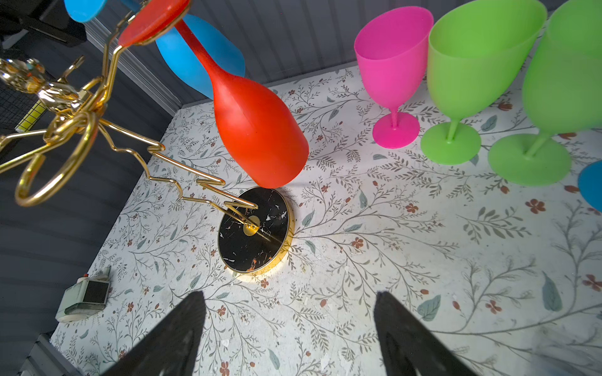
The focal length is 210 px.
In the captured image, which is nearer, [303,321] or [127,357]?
[127,357]

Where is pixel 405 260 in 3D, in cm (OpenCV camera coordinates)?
(15.4, 9.6, 28.0)

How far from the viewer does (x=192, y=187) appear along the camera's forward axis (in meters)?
0.545

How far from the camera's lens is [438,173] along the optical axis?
311mm

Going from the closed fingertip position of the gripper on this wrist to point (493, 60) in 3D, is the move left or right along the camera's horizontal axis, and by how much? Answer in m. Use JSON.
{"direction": "right", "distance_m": 0.176}

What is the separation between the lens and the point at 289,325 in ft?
0.996

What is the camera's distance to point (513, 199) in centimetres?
26.1

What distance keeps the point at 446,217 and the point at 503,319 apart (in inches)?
4.34

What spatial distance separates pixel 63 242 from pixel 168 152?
35.0 cm

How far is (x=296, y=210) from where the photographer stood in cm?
38.6

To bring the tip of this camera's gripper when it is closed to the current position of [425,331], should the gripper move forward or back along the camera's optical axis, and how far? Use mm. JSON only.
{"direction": "back", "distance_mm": 26}

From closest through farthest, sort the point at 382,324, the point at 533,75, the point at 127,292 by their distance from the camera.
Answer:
1. the point at 382,324
2. the point at 533,75
3. the point at 127,292

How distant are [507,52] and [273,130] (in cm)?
20.4

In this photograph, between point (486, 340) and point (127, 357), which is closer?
point (127, 357)

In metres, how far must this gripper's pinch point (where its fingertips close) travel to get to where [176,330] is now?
0.044

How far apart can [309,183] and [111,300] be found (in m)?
0.517

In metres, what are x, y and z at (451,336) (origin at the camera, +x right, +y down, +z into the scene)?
(0.177, 0.157, 0.230)

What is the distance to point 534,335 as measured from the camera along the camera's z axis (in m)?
0.207

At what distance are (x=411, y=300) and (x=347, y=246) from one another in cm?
9.8

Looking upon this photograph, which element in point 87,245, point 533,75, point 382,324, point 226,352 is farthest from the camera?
point 87,245

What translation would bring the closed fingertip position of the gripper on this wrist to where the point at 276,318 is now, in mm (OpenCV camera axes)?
(-18, 139, 221)

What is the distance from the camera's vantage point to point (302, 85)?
54.5 centimetres

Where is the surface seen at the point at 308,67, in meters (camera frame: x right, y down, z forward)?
(0.052, -0.298, 0.581)

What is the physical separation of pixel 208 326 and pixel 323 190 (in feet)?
0.958

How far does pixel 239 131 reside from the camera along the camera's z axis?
0.187 metres

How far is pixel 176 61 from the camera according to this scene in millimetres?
249

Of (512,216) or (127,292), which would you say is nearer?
(512,216)
